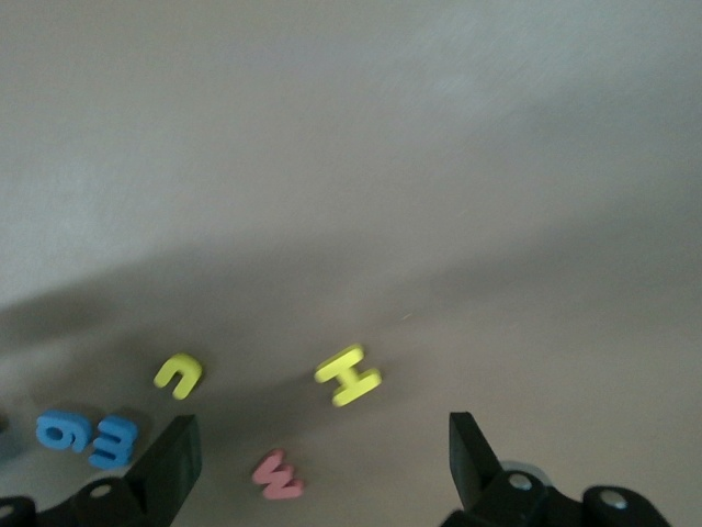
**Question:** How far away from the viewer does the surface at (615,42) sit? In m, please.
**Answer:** 0.230 m

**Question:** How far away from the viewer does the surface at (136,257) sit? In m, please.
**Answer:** 0.260 m

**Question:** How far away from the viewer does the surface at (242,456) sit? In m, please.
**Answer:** 0.291 m

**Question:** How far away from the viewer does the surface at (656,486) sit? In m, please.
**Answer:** 0.292 m

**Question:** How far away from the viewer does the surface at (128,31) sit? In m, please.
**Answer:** 0.233 m

